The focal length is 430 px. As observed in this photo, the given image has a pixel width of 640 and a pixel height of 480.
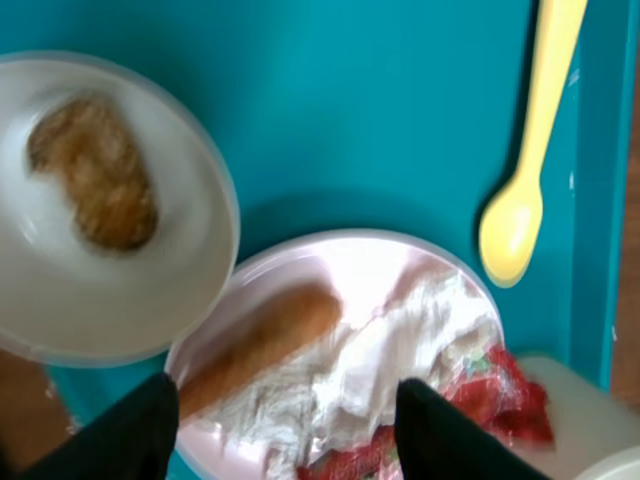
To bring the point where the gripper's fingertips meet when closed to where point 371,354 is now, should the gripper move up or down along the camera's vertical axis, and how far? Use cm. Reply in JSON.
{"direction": "down", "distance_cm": 2.6}

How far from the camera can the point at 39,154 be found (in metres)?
0.16

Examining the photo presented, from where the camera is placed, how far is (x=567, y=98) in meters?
0.21

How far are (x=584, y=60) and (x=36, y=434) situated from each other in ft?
1.15

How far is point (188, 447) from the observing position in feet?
0.79

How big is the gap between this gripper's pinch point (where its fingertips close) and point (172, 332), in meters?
0.10

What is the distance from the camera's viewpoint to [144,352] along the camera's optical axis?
0.18 m

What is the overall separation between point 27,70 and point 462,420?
162 mm

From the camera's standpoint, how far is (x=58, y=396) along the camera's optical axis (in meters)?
0.23

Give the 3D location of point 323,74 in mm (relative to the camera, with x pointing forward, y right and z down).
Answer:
(189, 1, -72)

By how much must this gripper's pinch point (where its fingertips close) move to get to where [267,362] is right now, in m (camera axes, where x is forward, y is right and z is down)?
(0.111, -0.017, 0.024)

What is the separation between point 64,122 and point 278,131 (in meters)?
0.09

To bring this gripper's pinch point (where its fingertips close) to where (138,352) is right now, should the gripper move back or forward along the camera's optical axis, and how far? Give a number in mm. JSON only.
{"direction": "forward", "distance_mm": 82}

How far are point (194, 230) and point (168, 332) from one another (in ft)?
0.15

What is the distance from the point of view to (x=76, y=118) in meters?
0.15

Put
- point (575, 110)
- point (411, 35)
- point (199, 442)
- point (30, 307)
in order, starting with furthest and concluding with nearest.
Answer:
1. point (199, 442)
2. point (575, 110)
3. point (411, 35)
4. point (30, 307)

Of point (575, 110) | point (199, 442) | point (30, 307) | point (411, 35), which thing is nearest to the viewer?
point (30, 307)

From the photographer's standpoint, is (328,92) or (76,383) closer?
(328,92)

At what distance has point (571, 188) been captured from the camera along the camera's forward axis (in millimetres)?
233

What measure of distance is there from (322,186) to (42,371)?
18.2 centimetres

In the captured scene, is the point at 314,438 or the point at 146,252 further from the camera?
the point at 314,438

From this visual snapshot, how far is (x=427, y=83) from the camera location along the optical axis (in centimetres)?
19.8

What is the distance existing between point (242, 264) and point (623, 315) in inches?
9.36

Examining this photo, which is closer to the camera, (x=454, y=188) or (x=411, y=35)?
(x=411, y=35)

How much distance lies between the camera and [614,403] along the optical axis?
0.23m

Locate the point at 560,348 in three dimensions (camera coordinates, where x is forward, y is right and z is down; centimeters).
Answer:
(27.7, 14.8, 6.7)

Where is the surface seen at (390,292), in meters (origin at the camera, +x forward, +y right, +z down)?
(0.227, 0.036, 0.027)
